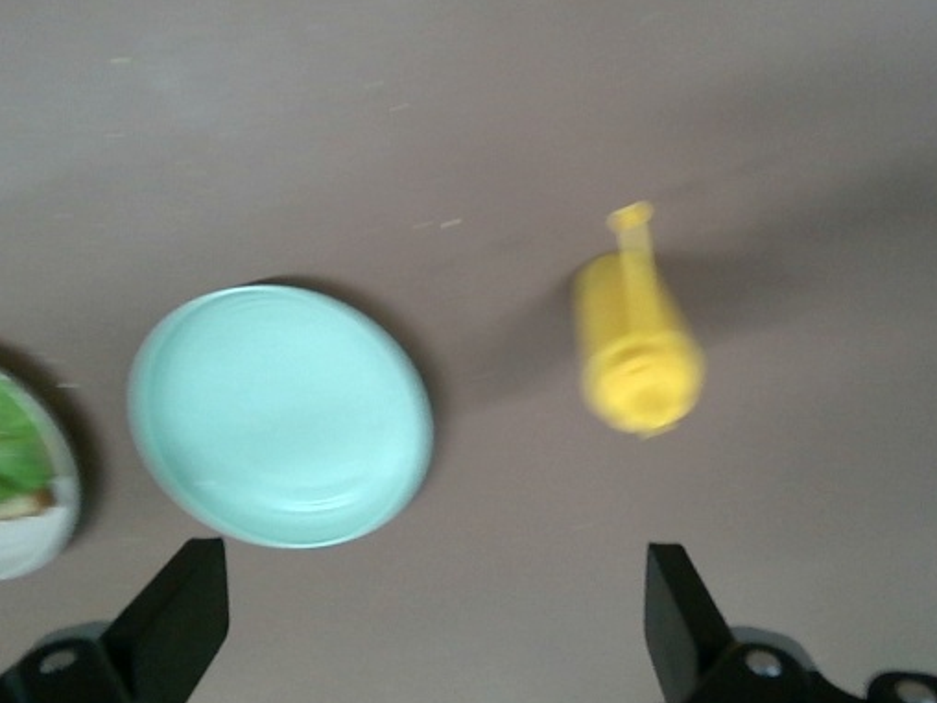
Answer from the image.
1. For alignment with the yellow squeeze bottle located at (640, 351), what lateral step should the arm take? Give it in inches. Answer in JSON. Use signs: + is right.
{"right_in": 3.1}
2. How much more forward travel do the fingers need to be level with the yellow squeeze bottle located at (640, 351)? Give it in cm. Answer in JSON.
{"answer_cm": 15.8}
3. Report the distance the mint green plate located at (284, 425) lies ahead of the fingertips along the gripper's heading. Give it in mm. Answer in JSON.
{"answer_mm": 333}
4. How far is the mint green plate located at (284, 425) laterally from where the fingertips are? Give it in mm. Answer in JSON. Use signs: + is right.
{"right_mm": -131}
